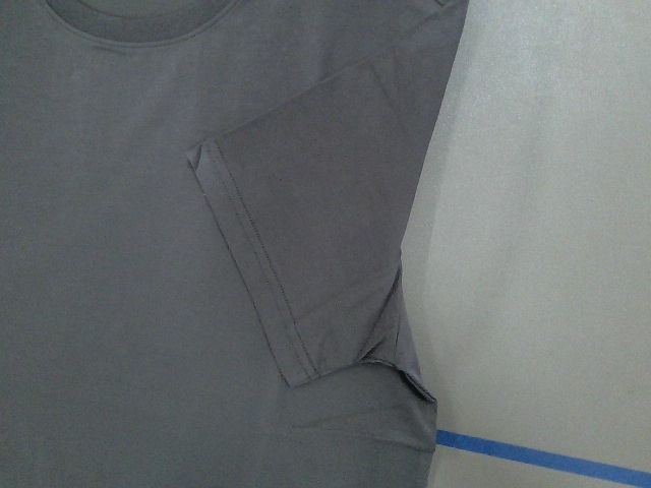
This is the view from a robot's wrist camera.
The spot at pixel (33, 143) is at a depth of 13.5 in.
The segment joining the spot at pixel (285, 382) and the spot at pixel (372, 56) has a length of 8.8 in.
The camera is separated from the spot at pixel (285, 382) by 12.4 in.
